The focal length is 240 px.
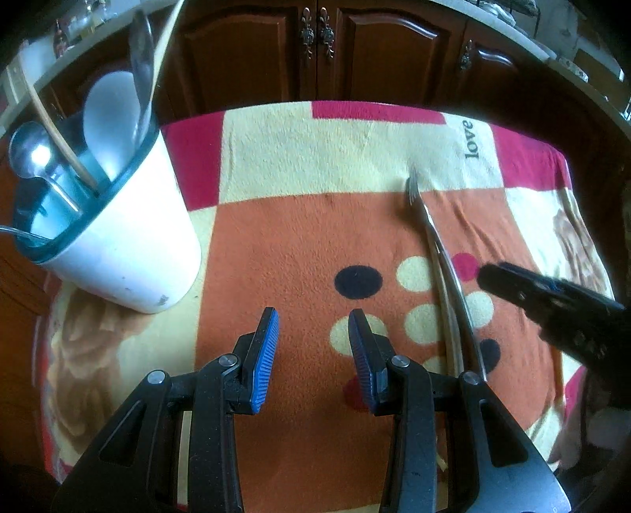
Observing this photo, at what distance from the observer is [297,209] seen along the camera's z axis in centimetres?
21.6

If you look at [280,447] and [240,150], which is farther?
[240,150]

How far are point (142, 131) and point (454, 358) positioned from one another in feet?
0.816

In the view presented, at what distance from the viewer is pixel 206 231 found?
20.6cm

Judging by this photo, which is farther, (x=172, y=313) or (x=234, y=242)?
(x=234, y=242)

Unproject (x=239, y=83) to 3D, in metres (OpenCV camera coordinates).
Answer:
(-0.186, -0.449, 0.483)

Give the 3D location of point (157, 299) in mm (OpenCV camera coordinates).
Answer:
(-113, 30, 151)

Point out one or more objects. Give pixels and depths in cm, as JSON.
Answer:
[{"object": "fork", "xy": [441, 245], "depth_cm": 18.8}, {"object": "cloth", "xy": [299, 220], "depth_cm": 21.0}]

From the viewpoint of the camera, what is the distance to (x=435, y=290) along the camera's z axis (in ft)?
0.581

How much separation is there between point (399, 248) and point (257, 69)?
569 millimetres

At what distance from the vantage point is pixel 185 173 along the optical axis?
0.712 ft

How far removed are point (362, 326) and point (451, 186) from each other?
21.7cm

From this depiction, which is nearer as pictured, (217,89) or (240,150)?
(240,150)

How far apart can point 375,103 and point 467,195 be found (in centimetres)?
14.7

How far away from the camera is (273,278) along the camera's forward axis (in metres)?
0.184

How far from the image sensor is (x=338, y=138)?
22.5cm

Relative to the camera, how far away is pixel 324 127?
0.731 ft

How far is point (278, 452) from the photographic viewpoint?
0.393 feet
